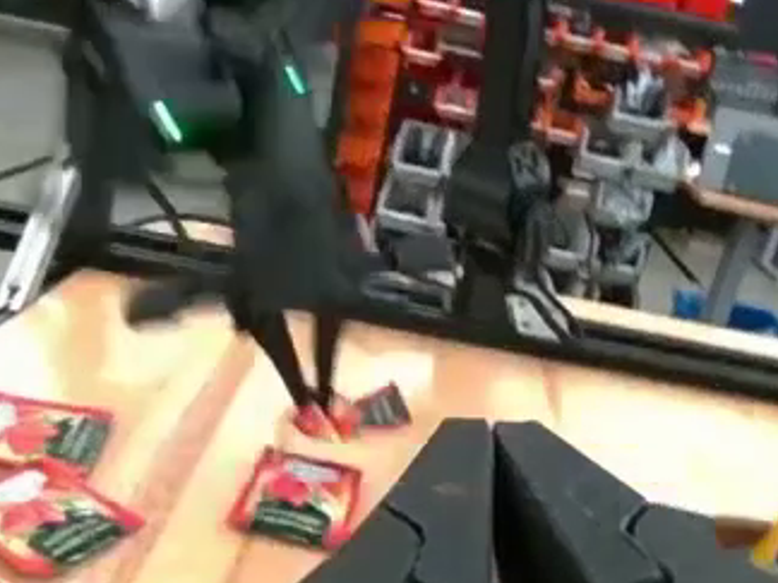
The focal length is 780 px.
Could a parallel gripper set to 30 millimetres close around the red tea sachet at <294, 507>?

No

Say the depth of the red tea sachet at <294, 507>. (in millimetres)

Approx. 435 millimetres

